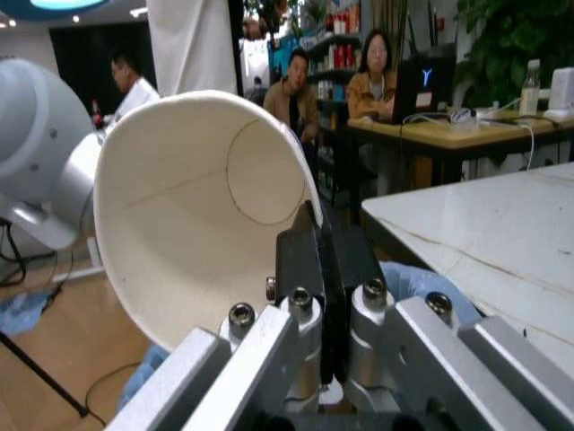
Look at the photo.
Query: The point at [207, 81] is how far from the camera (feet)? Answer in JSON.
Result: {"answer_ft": 4.4}
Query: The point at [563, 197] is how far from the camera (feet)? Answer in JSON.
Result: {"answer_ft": 1.7}
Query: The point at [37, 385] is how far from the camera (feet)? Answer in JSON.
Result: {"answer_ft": 4.6}
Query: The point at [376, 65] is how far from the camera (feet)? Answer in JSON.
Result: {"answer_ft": 6.6}
